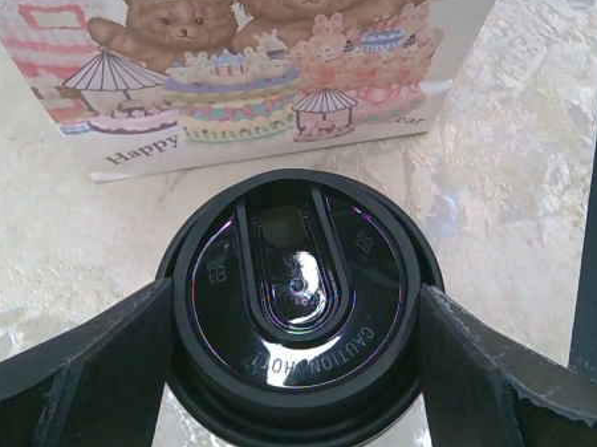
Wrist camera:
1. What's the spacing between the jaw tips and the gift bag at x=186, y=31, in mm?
131 millimetres.
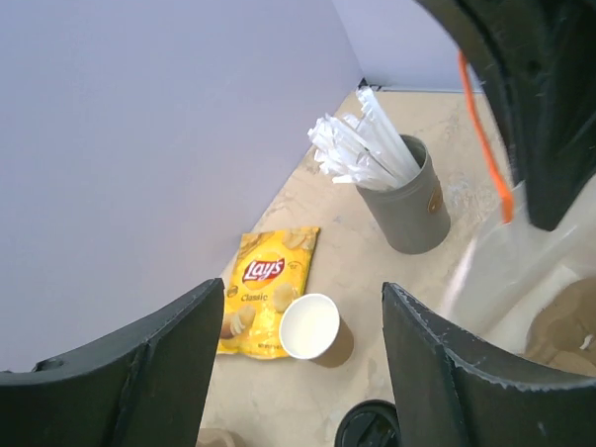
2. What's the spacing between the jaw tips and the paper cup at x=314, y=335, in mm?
368 millimetres.
